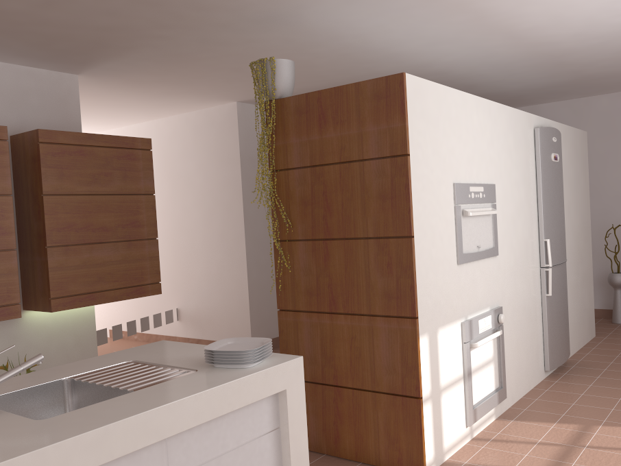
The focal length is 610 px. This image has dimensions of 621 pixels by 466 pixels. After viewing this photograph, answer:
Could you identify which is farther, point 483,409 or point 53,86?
point 53,86

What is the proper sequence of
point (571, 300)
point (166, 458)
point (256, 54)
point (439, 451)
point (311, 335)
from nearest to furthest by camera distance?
point (166, 458), point (439, 451), point (311, 335), point (256, 54), point (571, 300)

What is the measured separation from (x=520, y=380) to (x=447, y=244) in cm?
146

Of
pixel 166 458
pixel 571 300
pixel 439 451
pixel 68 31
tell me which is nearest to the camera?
pixel 166 458

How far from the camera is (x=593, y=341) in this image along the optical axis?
18.7 feet

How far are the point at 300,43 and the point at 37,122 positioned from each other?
1954mm

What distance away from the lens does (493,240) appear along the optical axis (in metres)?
3.80

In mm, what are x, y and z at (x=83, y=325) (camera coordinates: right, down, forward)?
(-1703, 694, 4590)

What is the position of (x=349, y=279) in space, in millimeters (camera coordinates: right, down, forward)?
(205, 244, 3205)

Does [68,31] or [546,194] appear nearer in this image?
[68,31]

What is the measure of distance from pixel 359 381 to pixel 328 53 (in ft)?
7.91

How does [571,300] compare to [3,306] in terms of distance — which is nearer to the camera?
[3,306]

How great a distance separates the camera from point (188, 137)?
6.41m

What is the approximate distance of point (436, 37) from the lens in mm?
4140

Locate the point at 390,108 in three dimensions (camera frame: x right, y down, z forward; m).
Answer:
(0.39, -0.61, 3.00)

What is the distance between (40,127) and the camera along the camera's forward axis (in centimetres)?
438

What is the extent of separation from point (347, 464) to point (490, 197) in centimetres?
181

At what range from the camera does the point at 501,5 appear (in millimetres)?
3563

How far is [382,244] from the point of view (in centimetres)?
307

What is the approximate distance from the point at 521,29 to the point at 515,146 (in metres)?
0.78

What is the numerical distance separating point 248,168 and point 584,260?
3330mm

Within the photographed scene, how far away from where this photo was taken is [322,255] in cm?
330

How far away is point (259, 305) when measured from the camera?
6138 mm
